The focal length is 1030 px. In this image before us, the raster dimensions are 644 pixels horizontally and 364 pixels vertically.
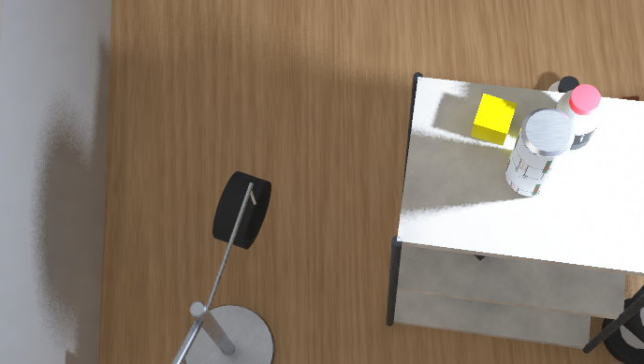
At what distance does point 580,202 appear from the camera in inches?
45.03

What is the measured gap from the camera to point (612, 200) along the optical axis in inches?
44.99

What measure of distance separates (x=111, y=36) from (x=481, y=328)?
79.3cm

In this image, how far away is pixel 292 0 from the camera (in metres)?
1.763

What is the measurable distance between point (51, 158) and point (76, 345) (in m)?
0.276

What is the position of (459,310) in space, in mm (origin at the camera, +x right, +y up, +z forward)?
(208, -195, 1559)

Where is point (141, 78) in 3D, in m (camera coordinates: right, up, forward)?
(-0.305, 0.176, 1.728)

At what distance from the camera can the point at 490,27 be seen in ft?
5.672

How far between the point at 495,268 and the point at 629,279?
13.17 inches

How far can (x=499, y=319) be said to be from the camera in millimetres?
1552

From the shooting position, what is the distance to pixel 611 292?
4.376 feet

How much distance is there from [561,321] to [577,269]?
224 millimetres

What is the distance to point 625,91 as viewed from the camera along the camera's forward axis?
1.680m

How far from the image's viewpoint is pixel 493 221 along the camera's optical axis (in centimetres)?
114.1

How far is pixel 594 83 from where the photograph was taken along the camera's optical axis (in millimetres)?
1687

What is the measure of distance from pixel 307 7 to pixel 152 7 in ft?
0.884

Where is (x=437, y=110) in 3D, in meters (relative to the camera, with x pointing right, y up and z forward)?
(0.133, 0.082, 1.187)
